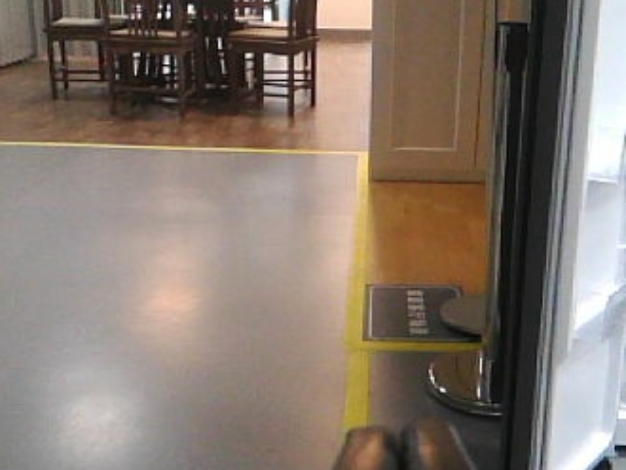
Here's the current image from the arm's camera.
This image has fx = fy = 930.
[request] closer to camera: pixel (236,209) or pixel (533,268)?
[reply] pixel (533,268)
[request] At what distance from the camera does pixel (456,404) appear, in m? Round it. Digits only.
[reply] 2.1
[request] Which is farther from the spot the photo was taken from, pixel (217,342) or pixel (14,419)?
[reply] pixel (217,342)
[request] What's the depth of pixel (560,342) in this frame, in m? Round it. Digits only.
[reply] 1.5
[request] Does pixel (291,319) sit beyond the 5 m mark from the camera?
[reply] No.
